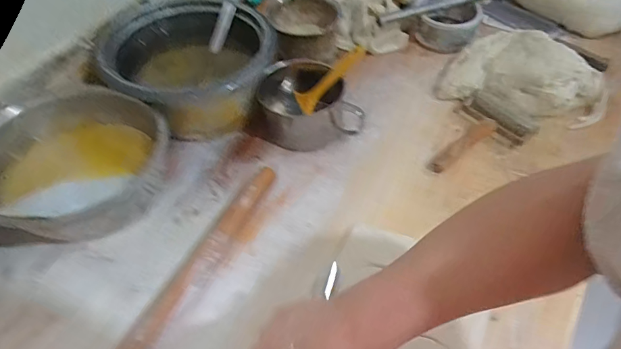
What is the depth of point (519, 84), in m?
0.749
